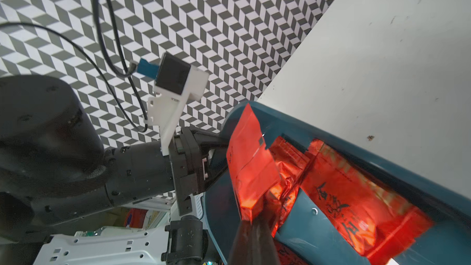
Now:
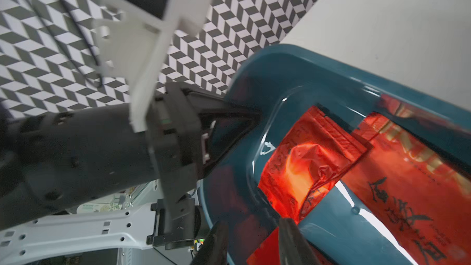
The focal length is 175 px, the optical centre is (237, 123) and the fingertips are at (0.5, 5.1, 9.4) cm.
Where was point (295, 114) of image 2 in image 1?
[268, 143]
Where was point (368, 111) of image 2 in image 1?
[312, 137]
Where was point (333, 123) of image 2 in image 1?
[291, 146]
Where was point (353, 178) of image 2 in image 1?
[307, 185]
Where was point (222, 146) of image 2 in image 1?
[218, 169]
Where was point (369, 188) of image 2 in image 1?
[316, 191]
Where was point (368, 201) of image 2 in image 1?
[316, 200]
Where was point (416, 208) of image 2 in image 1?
[341, 199]
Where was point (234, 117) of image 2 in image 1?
[225, 148]
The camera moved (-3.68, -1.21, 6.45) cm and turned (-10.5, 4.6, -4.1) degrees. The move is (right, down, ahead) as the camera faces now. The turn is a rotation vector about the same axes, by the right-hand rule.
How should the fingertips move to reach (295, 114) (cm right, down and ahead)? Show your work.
Same point in image 1: (268, 143)
Lens distortion: small
Without the rotation = (268, 143) rotated by (10.5, -4.6, 4.1) degrees = (253, 112)
Disparity in x = 253 − 295 = -42 px
Pixels from centre = 253 − 237 = 16 px
Depth = (focal length × move right − pixels from centre × move ahead) / disparity = (175 × (-3.68) − 16 × 6.45) / (-42) = (-644 − 103.2) / (-42) = -747.2 / (-42) = 17.8 cm
Right of the camera = (x − centre x) × depth / focal length = (295 − 237) × 17.8 / 175 = 5.9 cm
Down from the camera = (y − centre y) × depth / focal length = (114 − 123) × 17.8 / 175 = -0.9 cm
From the fingertips = (right, down, depth) − fingertips = (5.9, -0.9, 17.8) − (0.5, 5.1, 9.4) = (5.4, -6.0, 8.4) cm
Between the fingers? no
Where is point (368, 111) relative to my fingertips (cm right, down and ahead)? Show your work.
Same point in image 1: (312, 137)
Lens distortion: small
Without the rotation = (312, 137) rotated by (10.5, -4.6, 4.1) degrees = (296, 110)
Disparity in x = 296 − 368 = -72 px
Pixels from centre = 296 − 237 = 59 px
Depth = (focal length × move right − pixels from centre × move ahead) / disparity = (175 × (-3.68) − 59 × 6.45) / (-72) = (-644 − 380.55) / (-72) = -1024.55 / (-72) = 14.2 cm
Right of the camera = (x − centre x) × depth / focal length = (368 − 237) × 14.2 / 175 = 10.6 cm
Down from the camera = (y − centre y) × depth / focal length = (111 − 123) × 14.2 / 175 = -1.0 cm
From the fingertips = (right, down, depth) − fingertips = (10.6, -1.0, 14.2) − (0.5, 5.1, 9.4) = (10.1, -6.1, 4.8) cm
Between the fingers? no
